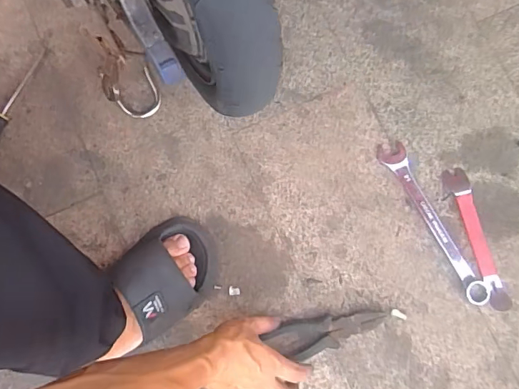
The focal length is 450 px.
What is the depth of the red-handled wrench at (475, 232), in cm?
61.2
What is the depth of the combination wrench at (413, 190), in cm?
61.8
